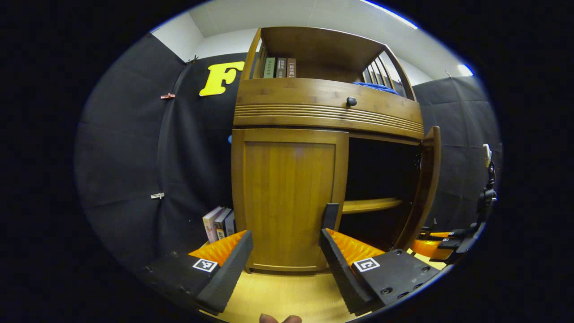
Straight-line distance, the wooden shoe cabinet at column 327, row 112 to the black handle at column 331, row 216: 28 centimeters.
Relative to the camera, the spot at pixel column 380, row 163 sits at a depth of 57 centimeters.
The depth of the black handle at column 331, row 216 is 30 centimeters.
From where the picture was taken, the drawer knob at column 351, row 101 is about 29 centimeters away.
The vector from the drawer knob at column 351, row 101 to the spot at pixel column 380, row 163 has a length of 43 centimeters.
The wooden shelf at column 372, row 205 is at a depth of 35 centimeters.
